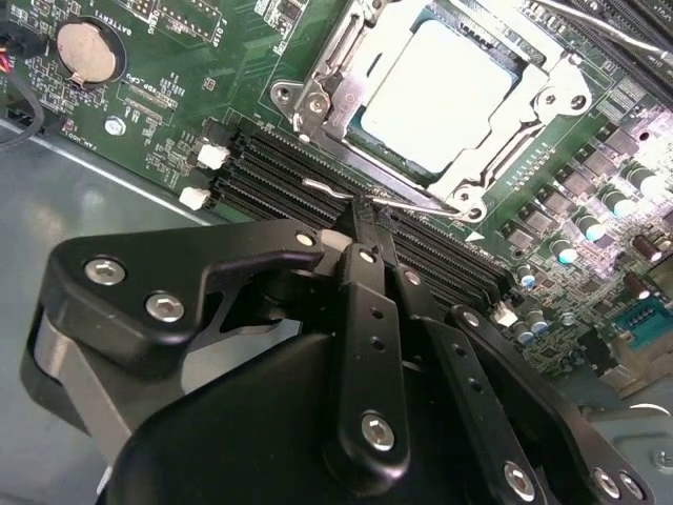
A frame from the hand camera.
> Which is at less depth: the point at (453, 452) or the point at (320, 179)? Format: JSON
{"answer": "point at (453, 452)"}
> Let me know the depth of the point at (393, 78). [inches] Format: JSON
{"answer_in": 5.7}
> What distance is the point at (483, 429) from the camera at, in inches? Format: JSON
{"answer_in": 2.8}
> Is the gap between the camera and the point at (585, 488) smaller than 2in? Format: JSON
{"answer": false}
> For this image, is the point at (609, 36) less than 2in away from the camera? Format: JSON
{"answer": false}
